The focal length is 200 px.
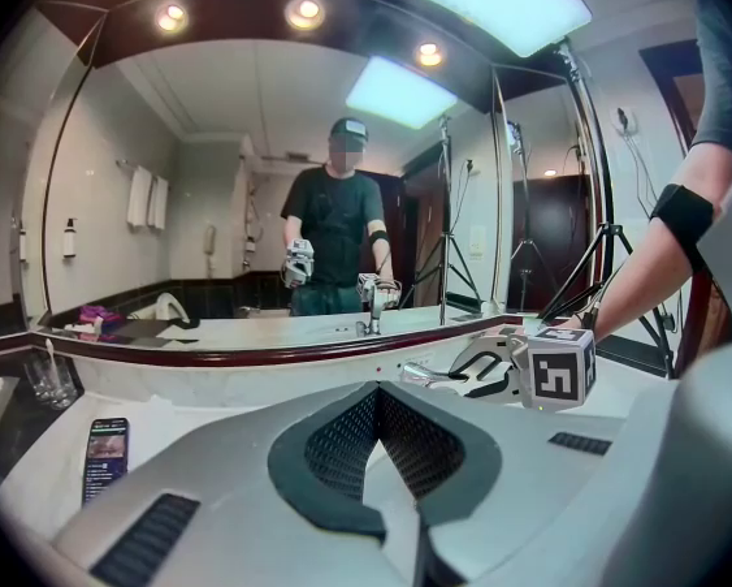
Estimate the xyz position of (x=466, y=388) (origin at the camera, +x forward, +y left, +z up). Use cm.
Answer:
(42.6, -24.3, -23.7)

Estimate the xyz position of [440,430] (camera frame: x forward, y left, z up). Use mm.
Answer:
(64, -27, -52)

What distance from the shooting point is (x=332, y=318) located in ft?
3.193

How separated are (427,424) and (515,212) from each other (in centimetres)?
113.4

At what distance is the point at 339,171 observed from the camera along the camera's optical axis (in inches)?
36.56

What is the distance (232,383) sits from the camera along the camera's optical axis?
1.059 feet

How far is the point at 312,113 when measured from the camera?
1230mm

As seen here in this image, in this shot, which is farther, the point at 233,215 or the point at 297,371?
the point at 233,215

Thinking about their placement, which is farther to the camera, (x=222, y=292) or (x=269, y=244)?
(x=269, y=244)

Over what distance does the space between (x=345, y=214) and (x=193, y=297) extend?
4.887ft

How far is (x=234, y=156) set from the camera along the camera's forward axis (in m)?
1.296

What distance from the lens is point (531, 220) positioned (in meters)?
0.755

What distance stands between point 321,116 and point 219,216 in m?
1.201

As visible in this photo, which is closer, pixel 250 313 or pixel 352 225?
pixel 352 225

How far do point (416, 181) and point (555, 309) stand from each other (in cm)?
204.5

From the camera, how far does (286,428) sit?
65 millimetres

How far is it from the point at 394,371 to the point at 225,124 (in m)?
2.093

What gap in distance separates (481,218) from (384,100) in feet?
2.514

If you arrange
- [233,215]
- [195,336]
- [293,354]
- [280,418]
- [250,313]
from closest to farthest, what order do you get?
[280,418]
[293,354]
[195,336]
[233,215]
[250,313]

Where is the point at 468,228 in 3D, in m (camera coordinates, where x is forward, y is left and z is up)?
(1.020, -0.597, 0.376)

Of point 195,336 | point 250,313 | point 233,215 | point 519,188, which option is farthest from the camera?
point 250,313

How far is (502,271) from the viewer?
838mm

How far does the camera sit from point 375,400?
100 millimetres
